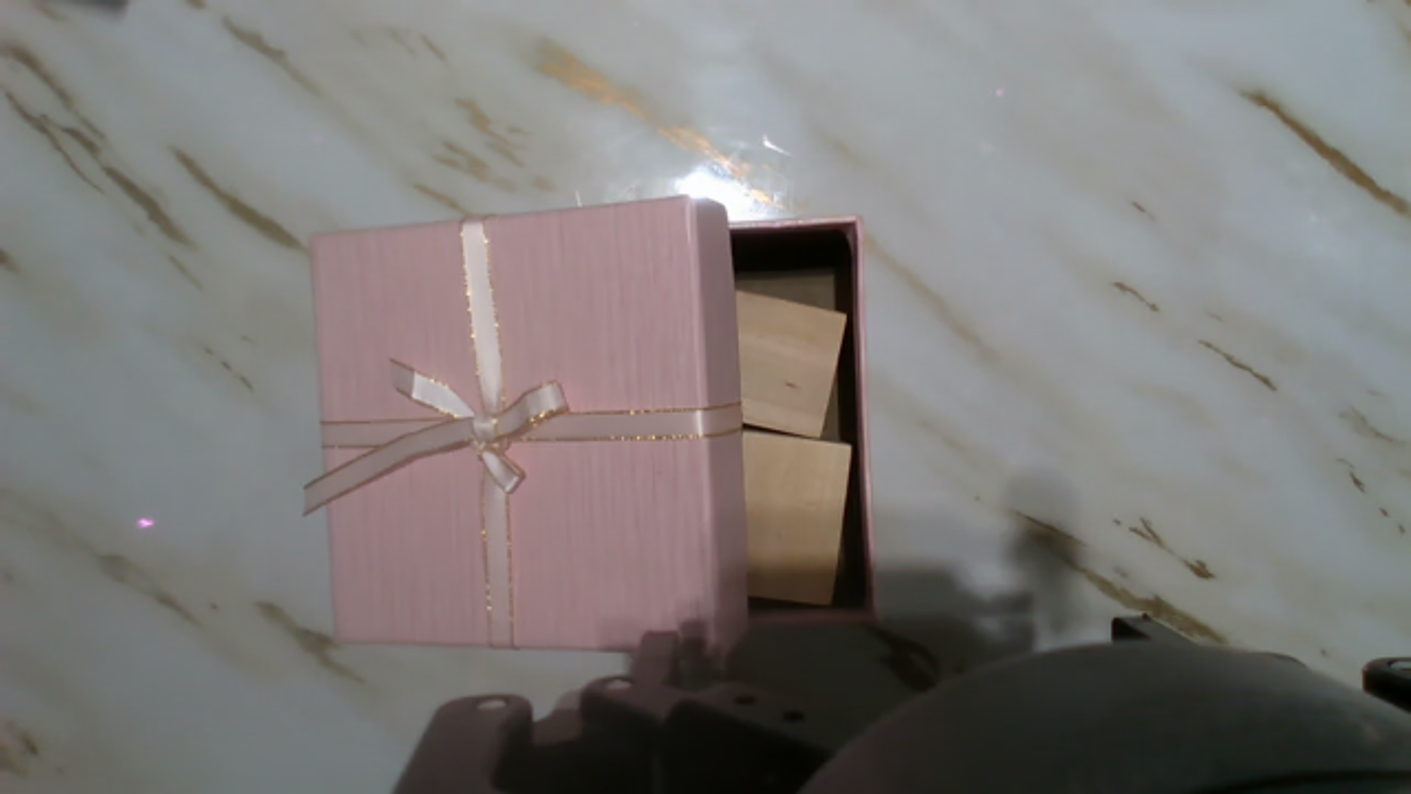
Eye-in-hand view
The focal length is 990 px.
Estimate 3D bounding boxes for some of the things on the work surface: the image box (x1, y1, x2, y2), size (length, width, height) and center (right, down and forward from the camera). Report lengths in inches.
pink gift box: [311, 196, 747, 648]; [6.0, 5.8, 4.2]; [-2.5, 0.5, 14.8] in

